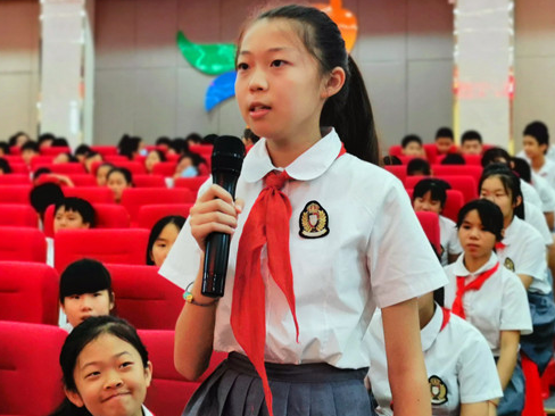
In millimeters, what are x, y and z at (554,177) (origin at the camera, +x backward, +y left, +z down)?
(-6635, -2123, -241)

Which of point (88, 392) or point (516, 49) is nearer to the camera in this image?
point (88, 392)

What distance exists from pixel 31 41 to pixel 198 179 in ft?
19.5

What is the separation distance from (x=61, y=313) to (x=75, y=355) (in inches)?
52.2

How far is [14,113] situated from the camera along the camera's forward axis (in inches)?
424

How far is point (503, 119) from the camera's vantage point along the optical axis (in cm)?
889

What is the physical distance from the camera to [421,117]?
973cm

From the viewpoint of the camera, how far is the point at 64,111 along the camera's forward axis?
33.3ft

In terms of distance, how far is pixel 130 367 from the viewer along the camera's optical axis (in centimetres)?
199

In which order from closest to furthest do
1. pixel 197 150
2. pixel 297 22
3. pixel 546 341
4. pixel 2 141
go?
pixel 297 22, pixel 546 341, pixel 197 150, pixel 2 141

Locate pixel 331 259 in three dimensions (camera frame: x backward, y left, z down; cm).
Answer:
(-114, -7, 7)

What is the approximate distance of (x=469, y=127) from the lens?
898 centimetres

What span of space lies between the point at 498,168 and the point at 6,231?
90.3 inches

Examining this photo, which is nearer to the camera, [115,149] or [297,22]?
[297,22]

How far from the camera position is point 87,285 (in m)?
2.77

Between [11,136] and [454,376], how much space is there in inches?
351

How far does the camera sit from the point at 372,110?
4.37 ft

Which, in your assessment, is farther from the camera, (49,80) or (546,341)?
(49,80)

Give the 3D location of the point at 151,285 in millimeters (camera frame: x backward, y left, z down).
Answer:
(-2905, 436, 269)

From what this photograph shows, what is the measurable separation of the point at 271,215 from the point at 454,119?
8191 mm

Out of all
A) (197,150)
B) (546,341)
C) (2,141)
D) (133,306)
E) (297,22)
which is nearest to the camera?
(297,22)

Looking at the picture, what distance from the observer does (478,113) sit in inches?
353

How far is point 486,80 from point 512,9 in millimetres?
797
